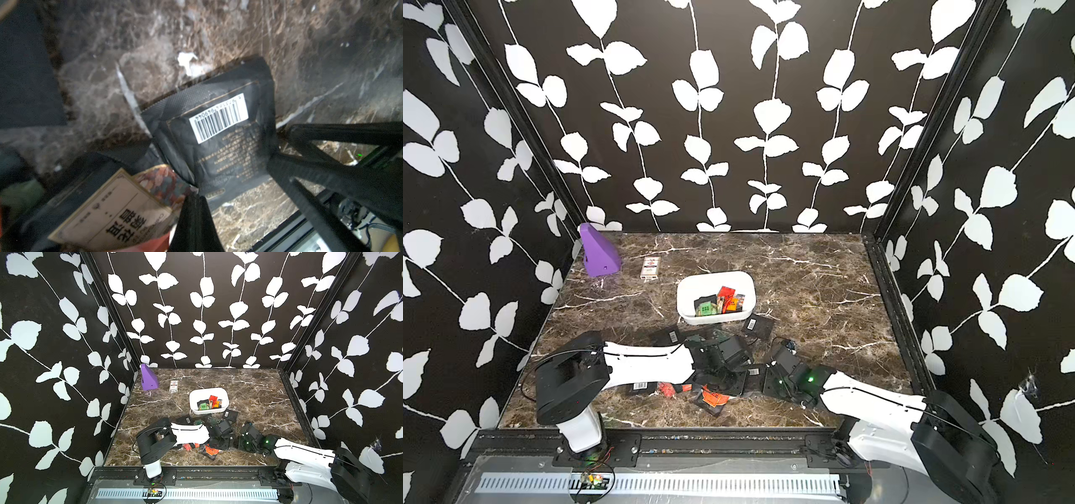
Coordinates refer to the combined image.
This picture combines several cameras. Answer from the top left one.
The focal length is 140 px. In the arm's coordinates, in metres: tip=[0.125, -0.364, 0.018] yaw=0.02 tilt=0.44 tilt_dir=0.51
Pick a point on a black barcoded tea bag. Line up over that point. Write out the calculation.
Black barcoded tea bag: at (218, 135)
Spot straight below the gripper: (195, 197)
Error right in the image ≈ 0.009 m
Error up in the image ≈ 0.046 m
Image right, in the arm's axes = (cos(yaw), sin(yaw)) = (cos(0.02), sin(0.02)) = (1.000, 0.020)
Image up, in the arm's axes = (-sin(yaw), cos(yaw)) = (-0.020, 1.000)
Move = error right × image right + error up × image up = 0.009 × (1.000, 0.020) + 0.046 × (-0.020, 1.000) = (0.008, 0.046) m
Target = tip + move = (0.125, -0.364) + (0.008, 0.046) = (0.133, -0.318) m
Length of the move = √(0.008² + 0.046²) = 0.047 m
Already lined up (within 0.02 m)? 0.047 ≥ 0.02, so no
